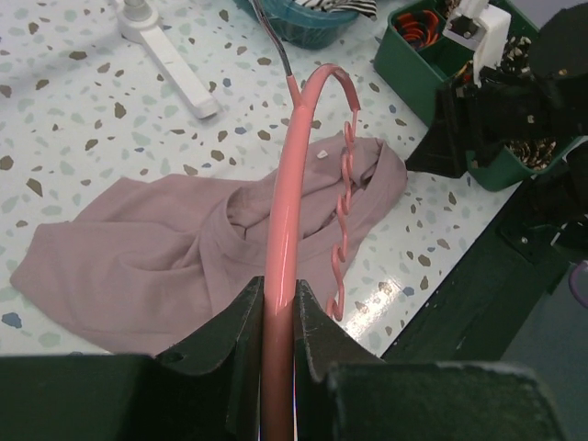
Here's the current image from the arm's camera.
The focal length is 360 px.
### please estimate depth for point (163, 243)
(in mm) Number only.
381

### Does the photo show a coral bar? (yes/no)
Yes

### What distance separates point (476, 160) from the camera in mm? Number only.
378

